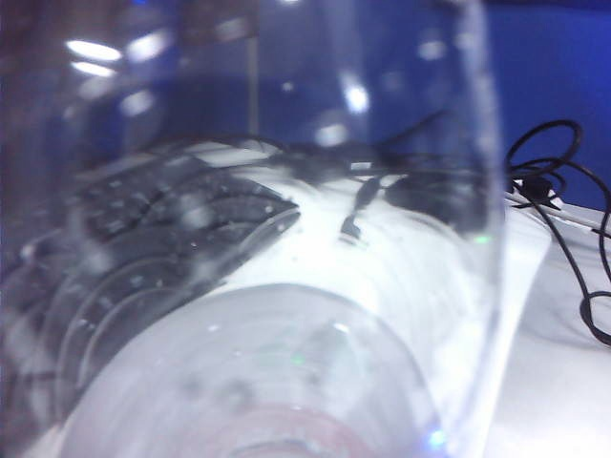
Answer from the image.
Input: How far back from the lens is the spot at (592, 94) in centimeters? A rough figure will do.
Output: 49 centimetres
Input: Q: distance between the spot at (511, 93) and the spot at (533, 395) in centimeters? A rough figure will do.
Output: 36 centimetres
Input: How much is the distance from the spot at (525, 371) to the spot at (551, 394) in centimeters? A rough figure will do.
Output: 2 centimetres
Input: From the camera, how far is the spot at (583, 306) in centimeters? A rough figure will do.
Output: 38 centimetres
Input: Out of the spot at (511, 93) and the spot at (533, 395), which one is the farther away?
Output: the spot at (511, 93)
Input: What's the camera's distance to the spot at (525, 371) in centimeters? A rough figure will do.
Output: 34 centimetres
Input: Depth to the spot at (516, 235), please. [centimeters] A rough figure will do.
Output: 40 centimetres
